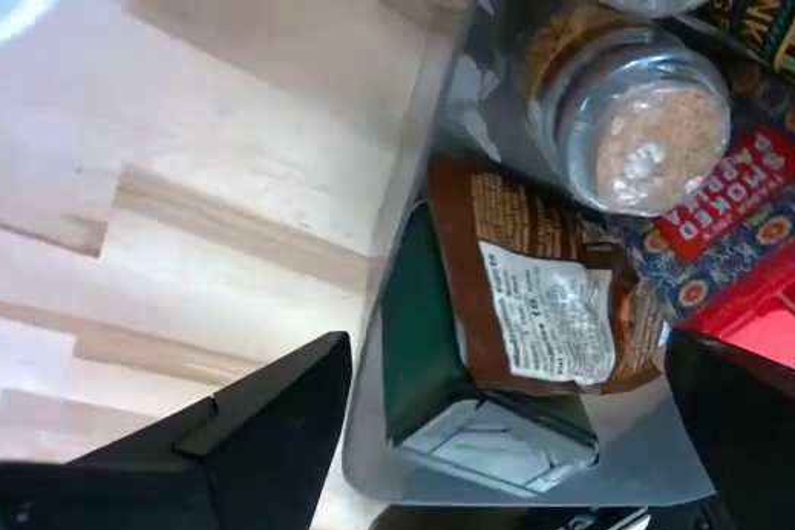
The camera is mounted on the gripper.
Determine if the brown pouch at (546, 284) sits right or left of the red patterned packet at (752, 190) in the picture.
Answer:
Left
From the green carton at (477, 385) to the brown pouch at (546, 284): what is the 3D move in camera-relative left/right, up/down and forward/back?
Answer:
Right: 0.8 in, up: 0.9 in and forward: 1.3 in
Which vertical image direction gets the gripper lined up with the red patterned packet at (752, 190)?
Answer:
Up
